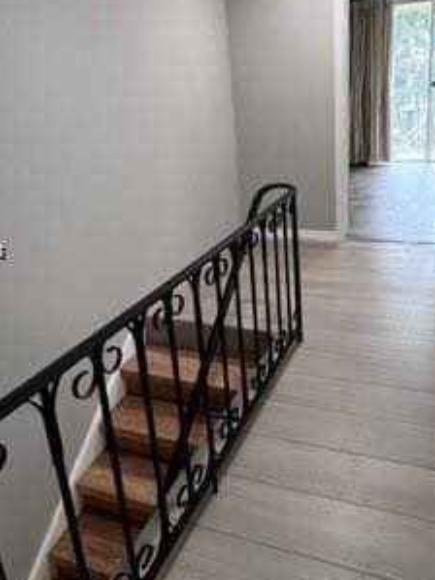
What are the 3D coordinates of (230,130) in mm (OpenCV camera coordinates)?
(114, -1319, 3960)

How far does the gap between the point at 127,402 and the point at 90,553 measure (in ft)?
2.42

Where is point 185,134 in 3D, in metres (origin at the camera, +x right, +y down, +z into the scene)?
(-0.21, -1.06, 3.29)

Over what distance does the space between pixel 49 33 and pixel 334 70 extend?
7.36 feet

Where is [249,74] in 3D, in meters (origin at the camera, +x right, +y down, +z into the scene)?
(0.27, -1.75, 3.86)

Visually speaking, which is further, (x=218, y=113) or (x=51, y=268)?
(x=218, y=113)

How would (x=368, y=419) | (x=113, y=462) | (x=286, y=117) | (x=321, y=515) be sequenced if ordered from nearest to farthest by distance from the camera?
(x=113, y=462)
(x=321, y=515)
(x=368, y=419)
(x=286, y=117)

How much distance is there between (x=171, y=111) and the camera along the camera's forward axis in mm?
3107

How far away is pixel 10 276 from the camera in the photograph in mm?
2070

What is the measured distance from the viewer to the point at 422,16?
633 cm

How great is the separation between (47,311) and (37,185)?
0.55m

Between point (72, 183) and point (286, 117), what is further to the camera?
point (286, 117)

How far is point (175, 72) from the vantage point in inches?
123

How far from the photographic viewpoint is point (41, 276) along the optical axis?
7.30 feet

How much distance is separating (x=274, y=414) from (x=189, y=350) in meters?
0.98

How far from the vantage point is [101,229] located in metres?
2.55

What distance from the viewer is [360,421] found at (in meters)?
2.10

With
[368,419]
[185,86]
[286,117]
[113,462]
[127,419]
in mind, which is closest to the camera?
[113,462]

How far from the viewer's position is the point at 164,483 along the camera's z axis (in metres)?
1.63

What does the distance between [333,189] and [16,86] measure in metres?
2.68

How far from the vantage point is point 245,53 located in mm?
3807

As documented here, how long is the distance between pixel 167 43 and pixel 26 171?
148 cm

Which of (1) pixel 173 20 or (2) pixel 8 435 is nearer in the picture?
(2) pixel 8 435
